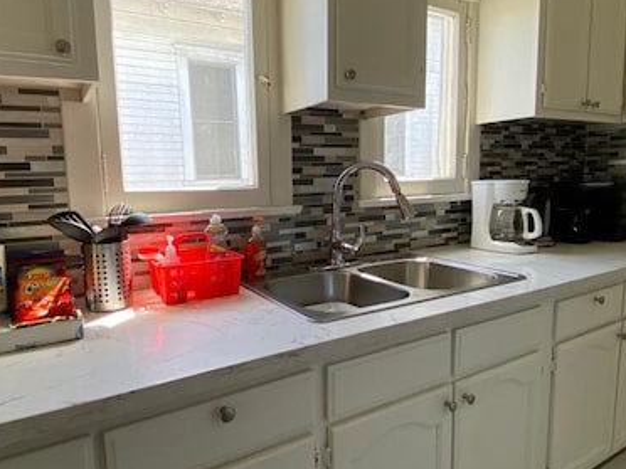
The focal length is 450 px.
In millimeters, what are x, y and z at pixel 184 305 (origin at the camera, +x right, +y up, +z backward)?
(-346, -189, -1184)

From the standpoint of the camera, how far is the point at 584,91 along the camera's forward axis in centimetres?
199

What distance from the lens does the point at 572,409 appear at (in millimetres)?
1550

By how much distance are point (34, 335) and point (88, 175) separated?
0.52m

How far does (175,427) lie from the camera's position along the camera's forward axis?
0.77m

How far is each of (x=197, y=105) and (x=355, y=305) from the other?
0.84 meters

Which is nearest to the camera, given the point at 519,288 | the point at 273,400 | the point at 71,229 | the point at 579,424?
the point at 273,400

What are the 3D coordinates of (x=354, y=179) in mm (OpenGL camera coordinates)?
(155, 216, -1759)

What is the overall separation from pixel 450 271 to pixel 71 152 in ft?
4.22

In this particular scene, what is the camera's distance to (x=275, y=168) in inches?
61.6

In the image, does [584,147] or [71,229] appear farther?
[584,147]

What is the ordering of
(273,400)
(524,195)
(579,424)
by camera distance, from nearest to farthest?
(273,400), (579,424), (524,195)

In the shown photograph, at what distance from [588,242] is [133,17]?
6.68 feet

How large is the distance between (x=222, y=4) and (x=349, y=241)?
0.91 m

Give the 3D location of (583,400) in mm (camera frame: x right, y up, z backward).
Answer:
(912, -566, -1580)

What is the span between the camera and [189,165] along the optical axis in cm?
143

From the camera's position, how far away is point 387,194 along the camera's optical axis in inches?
74.0

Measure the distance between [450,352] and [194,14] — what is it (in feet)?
4.09

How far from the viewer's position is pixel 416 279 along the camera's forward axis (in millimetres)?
1717

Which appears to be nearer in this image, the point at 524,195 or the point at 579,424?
the point at 579,424

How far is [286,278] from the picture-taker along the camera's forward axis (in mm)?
1470

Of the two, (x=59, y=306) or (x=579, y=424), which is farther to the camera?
(x=579, y=424)

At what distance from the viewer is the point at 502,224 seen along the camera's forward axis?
6.24ft
